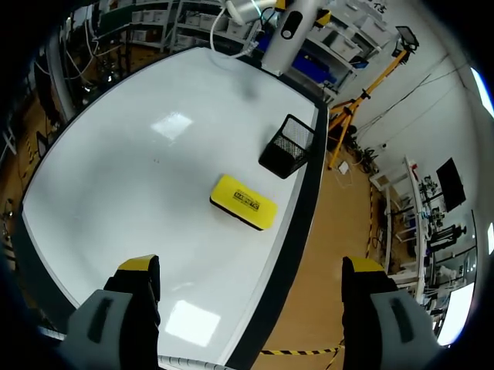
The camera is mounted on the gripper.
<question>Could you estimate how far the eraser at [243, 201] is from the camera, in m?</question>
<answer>0.264 m.</answer>
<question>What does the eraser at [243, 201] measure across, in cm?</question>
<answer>5.1 cm.</answer>
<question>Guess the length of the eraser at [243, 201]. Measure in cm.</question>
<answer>11.3 cm.</answer>
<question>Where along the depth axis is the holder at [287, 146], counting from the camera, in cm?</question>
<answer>26.8 cm.</answer>
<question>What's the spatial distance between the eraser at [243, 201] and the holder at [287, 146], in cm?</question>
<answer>12.0 cm.</answer>
